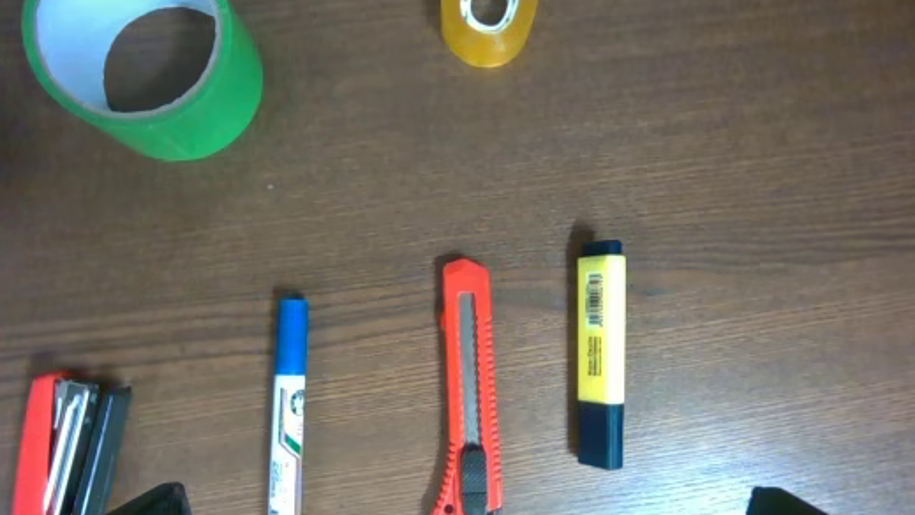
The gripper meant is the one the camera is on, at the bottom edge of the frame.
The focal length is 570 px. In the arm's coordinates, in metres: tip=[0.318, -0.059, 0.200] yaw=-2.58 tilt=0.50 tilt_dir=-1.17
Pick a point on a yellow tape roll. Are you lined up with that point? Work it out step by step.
Yellow tape roll: at (487, 43)
Where the gripper would land: (441, 393)
Gap right in the picture ≈ 0.023 m
Gap up in the picture ≈ 0.183 m
Picture right, in the arm's axes = (cos(yaw), sin(yaw)) = (cos(-2.58), sin(-2.58)) = (-0.846, -0.533)
Picture up, in the arm's axes = (-sin(yaw), cos(yaw)) = (0.533, -0.846)
Move = gap right × picture right + gap up × picture up = 0.023 × (-0.846, -0.533) + 0.183 × (0.533, -0.846) = (0.078, -0.167) m
New position = tip + move = (0.318, -0.059) + (0.078, -0.167) = (0.396, -0.226) m
Length of the move = √(0.078² + (-0.167)²) = 0.184 m
Lined up (within 0.02 m)? 0.184 ≥ 0.02, so no
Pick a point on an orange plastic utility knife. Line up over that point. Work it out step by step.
Orange plastic utility knife: at (468, 508)
Where the gripper would land: (441, 393)
Gap right in the picture ≈ 0.014 m
Gap up in the picture ≈ -0.057 m
Picture right, in the arm's axes = (cos(yaw), sin(yaw)) = (cos(-2.58), sin(-2.58)) = (-0.846, -0.533)
Picture up, in the arm's axes = (-sin(yaw), cos(yaw)) = (0.533, -0.846)
Move = gap right × picture right + gap up × picture up = 0.014 × (-0.846, -0.533) + (-0.057) × (0.533, -0.846) = (-0.042, 0.041) m
New position = tip + move = (0.318, -0.059) + (-0.042, 0.041) = (0.276, -0.018) m
Length of the move = √((-0.042)² + 0.041²) = 0.059 m
Lined up already (within 0.02 m)? 0.059 ≥ 0.02, so no
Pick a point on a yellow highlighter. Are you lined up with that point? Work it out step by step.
Yellow highlighter: at (602, 268)
Where the gripper would land: (441, 393)
Gap right in the picture ≈ 0.080 m
Gap up in the picture ≈ 0.064 m
Picture right, in the arm's axes = (cos(yaw), sin(yaw)) = (cos(-2.58), sin(-2.58)) = (-0.846, -0.533)
Picture up, in the arm's axes = (-sin(yaw), cos(yaw)) = (0.533, -0.846)
Move = gap right × picture right + gap up × picture up = 0.080 × (-0.846, -0.533) + 0.064 × (0.533, -0.846) = (-0.034, -0.097) m
New position = tip + move = (0.318, -0.059) + (-0.034, -0.097) = (0.284, -0.156) m
Length of the move = √((-0.034)² + (-0.097)²) = 0.103 m
Lined up (within 0.02 m)? 0.103 ≥ 0.02, so no
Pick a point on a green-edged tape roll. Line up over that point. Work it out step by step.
Green-edged tape roll: at (76, 16)
Where the gripper would land: (441, 393)
Gap right in the picture ≈ -0.175 m
Gap up in the picture ≈ 0.181 m
Picture right, in the arm's axes = (cos(yaw), sin(yaw)) = (cos(-2.58), sin(-2.58)) = (-0.846, -0.533)
Picture up, in the arm's axes = (-sin(yaw), cos(yaw)) = (0.533, -0.846)
Move = gap right × picture right + gap up × picture up = -0.175 × (-0.846, -0.533) + 0.181 × (0.533, -0.846) = (0.245, -0.060) m
New position = tip + move = (0.318, -0.059) + (0.245, -0.060) = (0.563, -0.119) m
Length of the move = √(0.245² + (-0.060)²) = 0.252 m
Lined up already (within 0.02 m)? 0.252 ≥ 0.02, so no
